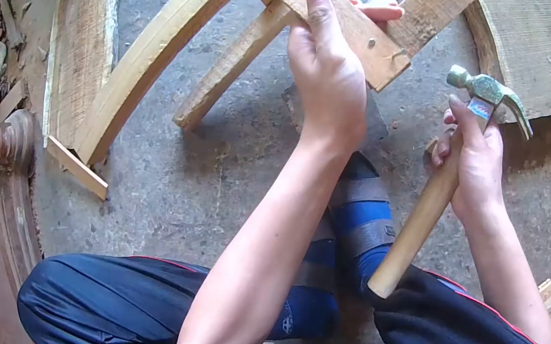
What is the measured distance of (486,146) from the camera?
0.857ft

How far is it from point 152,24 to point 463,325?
1.302ft

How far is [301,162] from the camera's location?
0.795ft

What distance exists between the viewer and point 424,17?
0.718 ft

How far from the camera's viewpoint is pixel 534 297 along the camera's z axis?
21.2 cm

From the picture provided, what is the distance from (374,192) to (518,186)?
1.098 ft

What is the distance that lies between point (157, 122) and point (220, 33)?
198 millimetres

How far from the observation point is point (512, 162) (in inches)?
18.74

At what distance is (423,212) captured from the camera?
31.0 cm

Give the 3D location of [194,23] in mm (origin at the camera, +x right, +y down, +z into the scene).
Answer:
(-85, -148, 273)

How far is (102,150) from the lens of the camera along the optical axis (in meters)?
0.314

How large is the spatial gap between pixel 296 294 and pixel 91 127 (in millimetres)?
361

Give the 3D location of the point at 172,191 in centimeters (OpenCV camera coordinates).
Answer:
(-19.3, 3.3, 54.6)

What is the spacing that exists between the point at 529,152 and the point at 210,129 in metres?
0.640

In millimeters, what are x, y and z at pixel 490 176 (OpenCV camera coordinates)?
(213, 0, 252)

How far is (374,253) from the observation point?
0.422 meters

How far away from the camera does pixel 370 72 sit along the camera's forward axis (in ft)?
0.742
